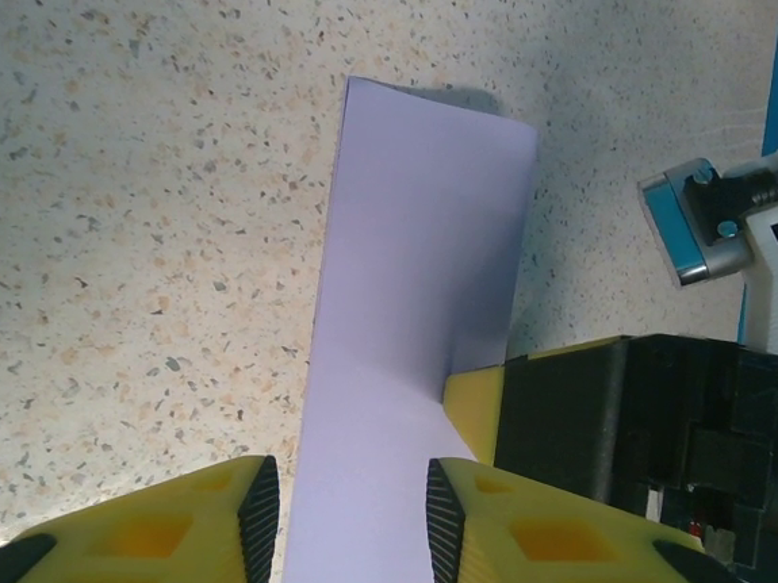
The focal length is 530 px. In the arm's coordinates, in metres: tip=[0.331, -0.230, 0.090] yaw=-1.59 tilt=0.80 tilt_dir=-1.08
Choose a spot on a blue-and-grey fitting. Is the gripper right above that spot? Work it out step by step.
Blue-and-grey fitting: at (690, 222)
Spot straight below the gripper: (171, 382)
Offset right in the picture ≈ 0.147 m
Offset up in the picture ≈ 0.046 m
Picture right, in the arm's axes = (cos(yaw), sin(yaw)) = (cos(-1.59), sin(-1.59)) = (-0.019, -1.000)
Picture up, in the arm's axes = (-sin(yaw), cos(yaw)) = (1.000, -0.019)
Move = offset right * picture right + offset up * picture up = 0.147 * (-0.019, -1.000) + 0.046 * (1.000, -0.019) = (0.043, -0.148) m
New position = tip + move = (0.331, -0.230) + (0.043, -0.148) = (0.374, -0.378) m
Distance to move = sqrt(0.043^2 + (-0.148)^2) = 0.154 m
Lined up (within 0.02 m)? 0.154 >= 0.02, so no
